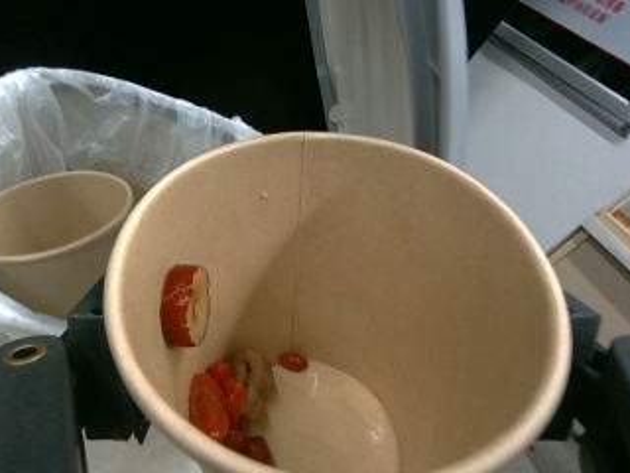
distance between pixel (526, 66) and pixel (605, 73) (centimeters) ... 22.7
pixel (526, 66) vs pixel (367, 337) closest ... pixel (367, 337)
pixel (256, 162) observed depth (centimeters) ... 10.1
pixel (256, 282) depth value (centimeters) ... 13.2
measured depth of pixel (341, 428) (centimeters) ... 13.2
